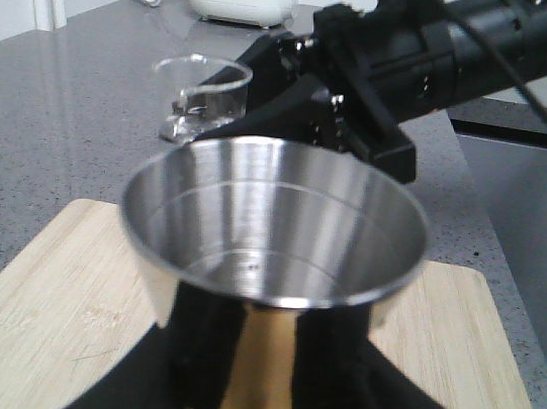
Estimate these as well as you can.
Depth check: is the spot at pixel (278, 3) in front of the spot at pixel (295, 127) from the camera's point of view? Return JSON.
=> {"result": false}
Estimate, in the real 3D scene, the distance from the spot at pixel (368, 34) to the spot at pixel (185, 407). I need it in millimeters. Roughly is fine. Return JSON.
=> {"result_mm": 209}
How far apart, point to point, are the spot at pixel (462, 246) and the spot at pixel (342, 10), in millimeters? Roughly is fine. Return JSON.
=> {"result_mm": 211}
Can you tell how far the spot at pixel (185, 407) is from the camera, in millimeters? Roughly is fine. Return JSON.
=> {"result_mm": 89}
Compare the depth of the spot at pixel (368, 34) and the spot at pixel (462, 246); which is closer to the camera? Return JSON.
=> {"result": "spot at pixel (368, 34)"}
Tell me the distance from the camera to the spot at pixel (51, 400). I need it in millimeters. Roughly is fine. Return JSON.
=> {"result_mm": 211}
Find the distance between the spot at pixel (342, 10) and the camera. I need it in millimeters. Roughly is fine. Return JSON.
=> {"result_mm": 252}
